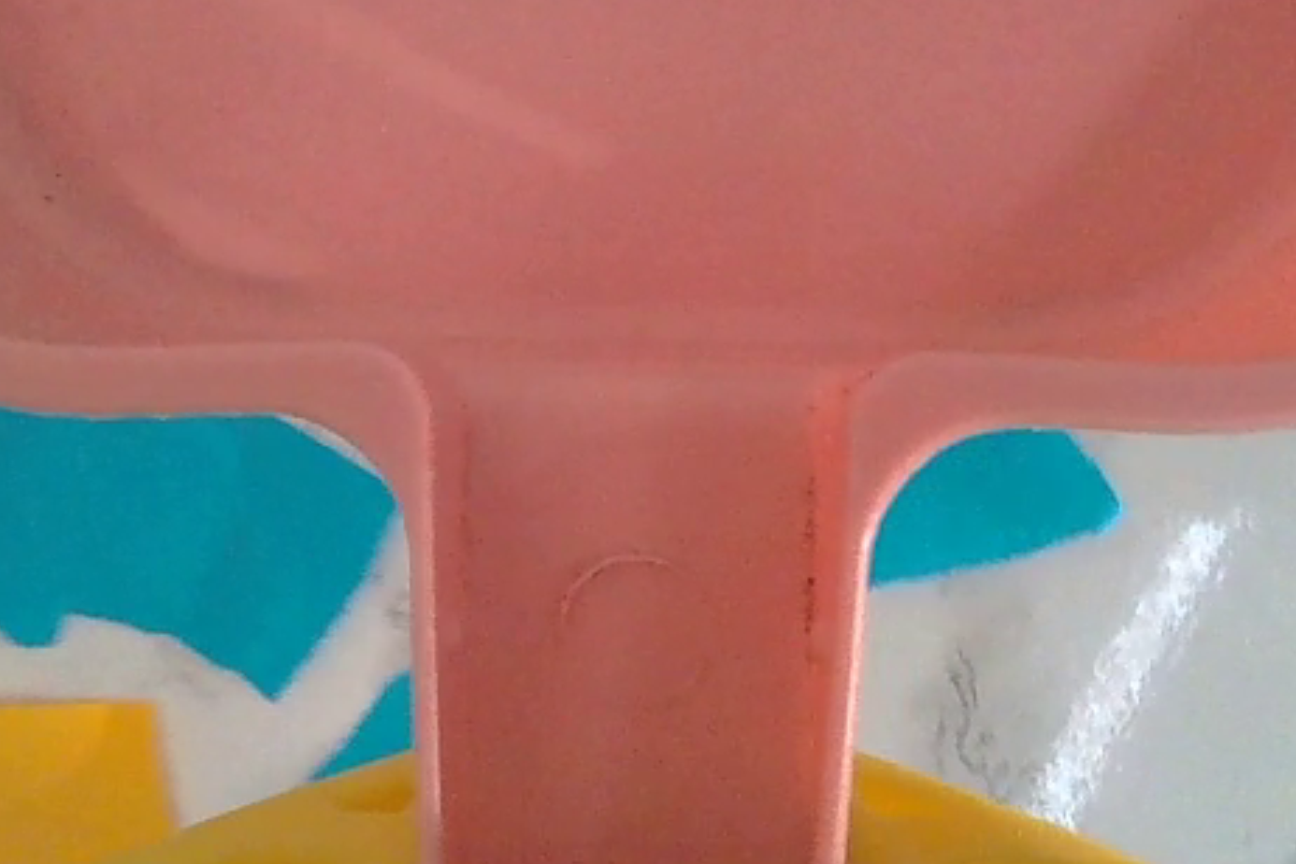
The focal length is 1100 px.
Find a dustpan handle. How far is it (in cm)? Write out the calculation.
Position in the image: (638, 551)
Opposite edges: (422, 751), (848, 751)
Span in the image = 848 − 422 = 426 px
True span ≈ 2.3 cm
Depth = focal length × true span / span in the image = 1100 × 2.3 / 426 = 5.9 cm
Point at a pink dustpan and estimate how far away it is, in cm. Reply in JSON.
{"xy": [669, 175], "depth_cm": 9.5}
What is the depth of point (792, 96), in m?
0.09
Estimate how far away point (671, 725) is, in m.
0.06
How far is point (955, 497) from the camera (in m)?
0.20
